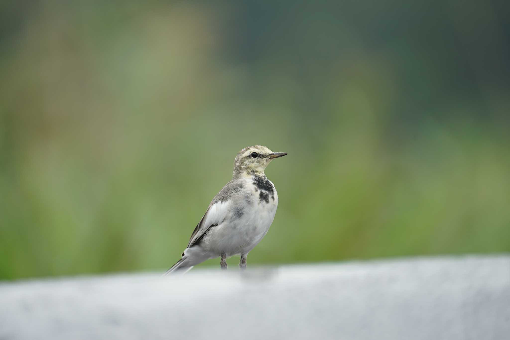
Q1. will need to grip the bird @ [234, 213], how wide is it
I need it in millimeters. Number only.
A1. 45

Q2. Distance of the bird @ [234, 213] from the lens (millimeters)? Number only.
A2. 557

